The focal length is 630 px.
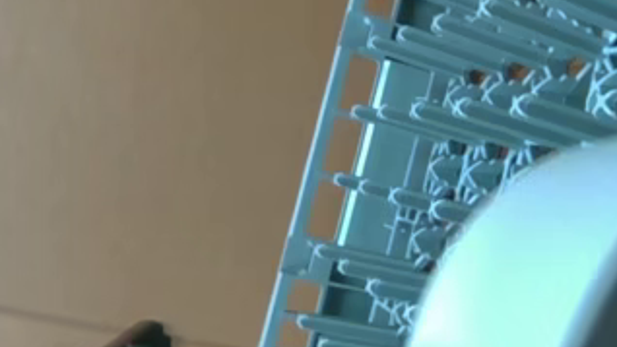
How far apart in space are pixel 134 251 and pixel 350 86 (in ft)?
0.892

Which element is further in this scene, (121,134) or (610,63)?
(121,134)

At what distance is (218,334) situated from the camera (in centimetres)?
65.1

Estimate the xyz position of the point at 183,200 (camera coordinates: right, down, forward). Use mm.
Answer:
(-121, 26, 633)

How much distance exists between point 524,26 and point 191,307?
1.471ft

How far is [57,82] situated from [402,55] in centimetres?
32.8

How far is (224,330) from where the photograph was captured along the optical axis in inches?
25.70

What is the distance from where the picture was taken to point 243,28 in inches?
24.96

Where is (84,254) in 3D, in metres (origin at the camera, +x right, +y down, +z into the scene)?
(-0.210, 0.076, 0.614)

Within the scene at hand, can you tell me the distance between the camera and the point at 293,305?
515 mm

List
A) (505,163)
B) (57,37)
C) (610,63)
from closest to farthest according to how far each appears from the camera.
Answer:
(610,63) → (505,163) → (57,37)

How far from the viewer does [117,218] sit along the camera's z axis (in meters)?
0.619

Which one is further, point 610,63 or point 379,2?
point 379,2

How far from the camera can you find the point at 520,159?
0.374 m

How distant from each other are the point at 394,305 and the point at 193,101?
0.295 m

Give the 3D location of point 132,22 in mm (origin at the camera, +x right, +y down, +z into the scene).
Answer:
(-167, -145, 608)

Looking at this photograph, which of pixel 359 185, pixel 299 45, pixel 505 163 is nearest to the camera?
pixel 505 163

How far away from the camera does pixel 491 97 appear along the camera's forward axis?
394 mm

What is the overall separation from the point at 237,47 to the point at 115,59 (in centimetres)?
11.7

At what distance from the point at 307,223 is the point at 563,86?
0.236 m

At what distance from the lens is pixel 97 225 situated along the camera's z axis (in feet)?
2.019

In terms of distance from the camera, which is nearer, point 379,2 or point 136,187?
point 379,2

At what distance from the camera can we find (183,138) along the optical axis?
2.061 feet
